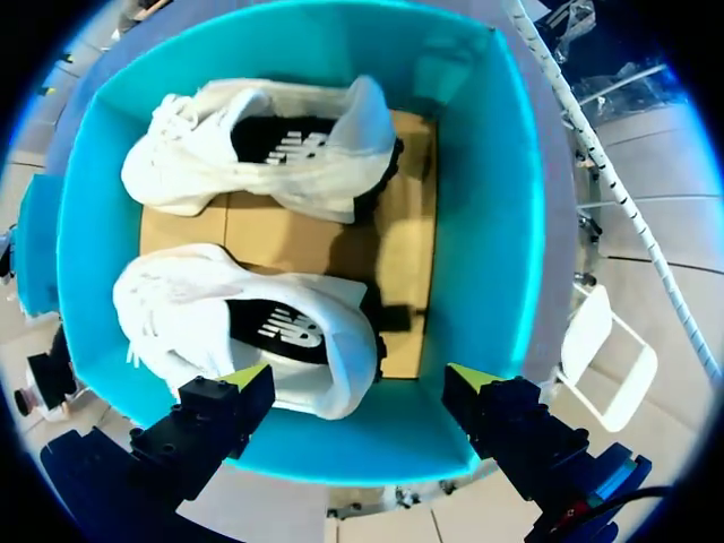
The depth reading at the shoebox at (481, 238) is 138 mm.
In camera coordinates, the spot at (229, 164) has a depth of 115 mm.
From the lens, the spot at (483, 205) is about 134 mm away.
